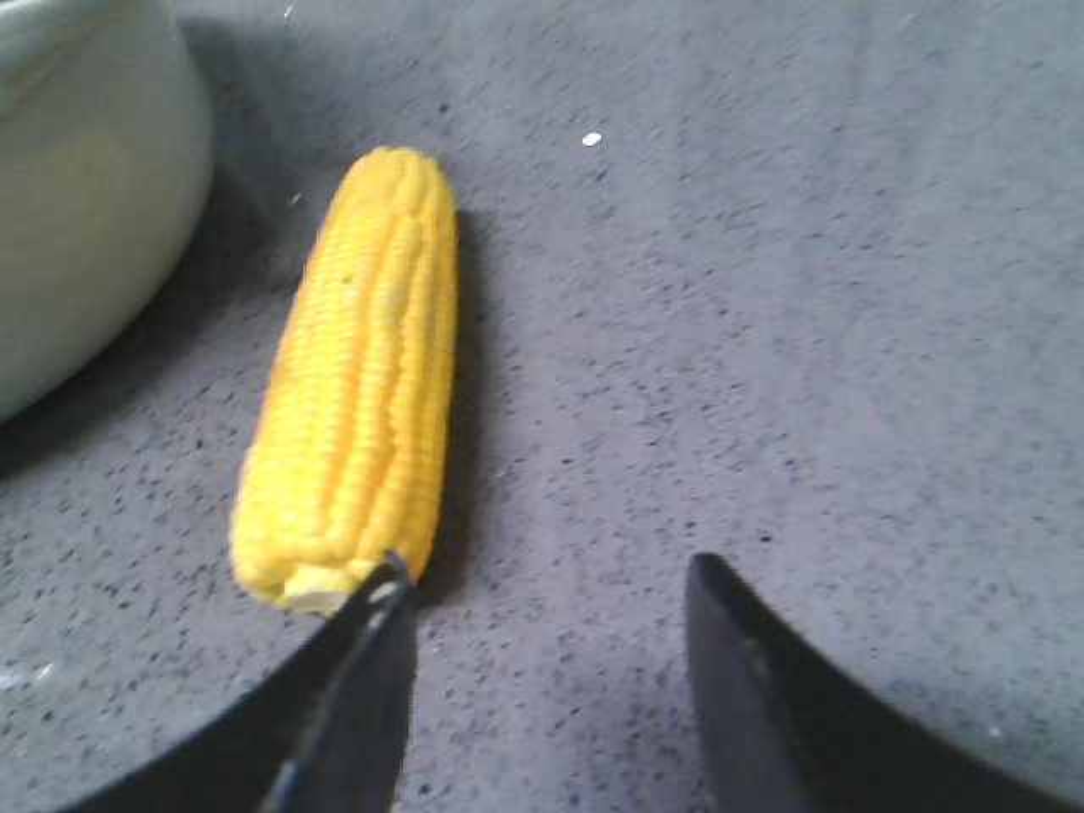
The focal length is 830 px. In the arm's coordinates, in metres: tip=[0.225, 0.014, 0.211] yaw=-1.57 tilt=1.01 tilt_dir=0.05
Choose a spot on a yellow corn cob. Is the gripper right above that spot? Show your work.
Yellow corn cob: at (344, 461)
Where the gripper would land: (586, 778)
Gap right in the image ≈ -0.052 m
Gap up in the image ≈ 0.060 m
Image right, in the arm's axes = (cos(yaw), sin(yaw)) = (cos(-1.57), sin(-1.57)) = (0.001, -1.000)
Image up, in the arm's axes = (-sin(yaw), cos(yaw)) = (1.000, 0.001)
Move = gap right × image right + gap up × image up = -0.052 × (0.001, -1.000) + 0.060 × (1.000, 0.001) = (0.060, 0.052) m
Target = tip + move = (0.225, 0.014) + (0.060, 0.052) = (0.285, 0.066) m
Distance to move = √(0.060² + 0.052²) = 0.079 m
Lined up (within 0.02 m)? 0.079 ≥ 0.02, so no
